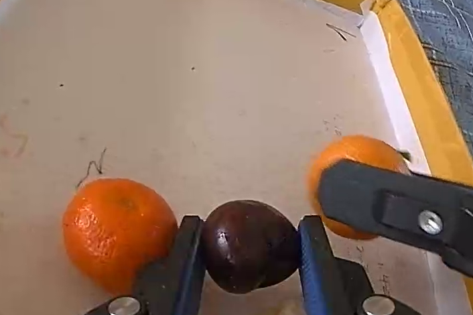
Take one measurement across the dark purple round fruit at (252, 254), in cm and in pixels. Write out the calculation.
Physical size: about 2.6 cm
Endpoints: (238, 200), (261, 288)
Size in the image = sqrt((261 - 238)^2 + (288 - 200)^2) = 91 px
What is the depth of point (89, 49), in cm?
18.1
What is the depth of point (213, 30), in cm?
22.6
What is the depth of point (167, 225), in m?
0.113
